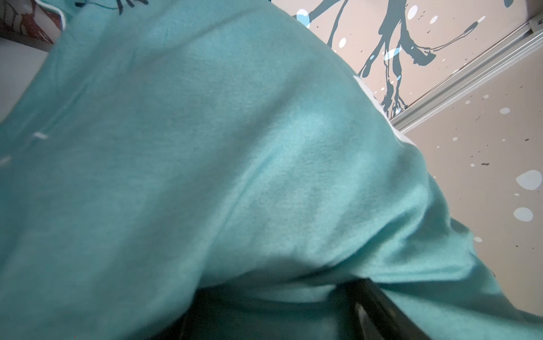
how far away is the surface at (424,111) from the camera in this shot Maybe 486 mm.
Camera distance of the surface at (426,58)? About 388 mm from the camera.
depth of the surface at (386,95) Close to 458 mm.
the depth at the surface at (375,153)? 91 mm or so.
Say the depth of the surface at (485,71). Around 406 mm.
